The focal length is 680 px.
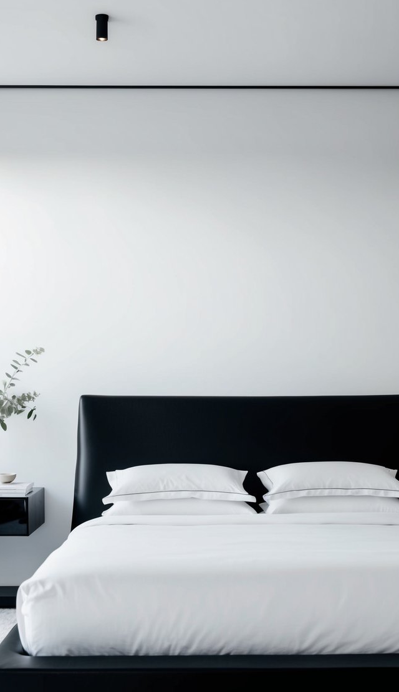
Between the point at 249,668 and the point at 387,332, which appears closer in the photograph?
the point at 249,668

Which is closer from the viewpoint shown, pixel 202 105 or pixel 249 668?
pixel 249 668

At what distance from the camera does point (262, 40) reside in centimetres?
340

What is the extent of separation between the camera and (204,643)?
2.17 m

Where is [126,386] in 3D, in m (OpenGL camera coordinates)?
(-0.41, -0.23, -3.89)

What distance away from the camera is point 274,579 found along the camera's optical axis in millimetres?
2225

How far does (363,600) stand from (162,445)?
5.58 ft

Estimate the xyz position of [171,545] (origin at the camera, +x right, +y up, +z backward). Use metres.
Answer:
(-0.10, -0.73, -2.52)

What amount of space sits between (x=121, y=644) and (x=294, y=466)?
151 cm

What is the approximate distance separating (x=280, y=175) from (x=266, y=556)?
238 cm

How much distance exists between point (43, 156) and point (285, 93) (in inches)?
57.8

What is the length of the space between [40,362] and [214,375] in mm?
998

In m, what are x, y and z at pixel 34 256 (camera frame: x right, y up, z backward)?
(-0.95, 0.51, -3.92)

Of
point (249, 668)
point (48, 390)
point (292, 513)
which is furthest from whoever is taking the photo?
point (48, 390)

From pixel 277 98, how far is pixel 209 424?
195 centimetres

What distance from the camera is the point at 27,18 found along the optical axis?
10.4 feet

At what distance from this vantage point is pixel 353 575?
224 cm

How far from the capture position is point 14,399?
3777mm

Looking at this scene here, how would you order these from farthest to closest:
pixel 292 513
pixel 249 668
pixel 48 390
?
pixel 48 390, pixel 292 513, pixel 249 668

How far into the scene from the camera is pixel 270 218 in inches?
156

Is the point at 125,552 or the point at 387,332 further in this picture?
the point at 387,332

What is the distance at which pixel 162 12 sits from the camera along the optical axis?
10.3 feet

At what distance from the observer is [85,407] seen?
3744mm
